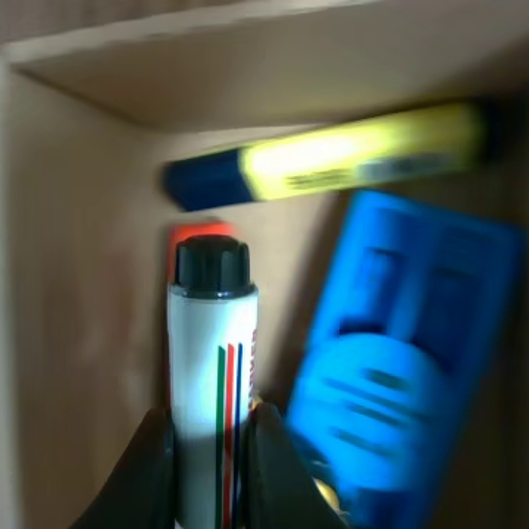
Q: From this vantage point, how far off is the yellow highlighter? In mm, please.
A: 155mm
Q: what is distance of the cardboard box to the camera
In mm, please.
A: 148mm
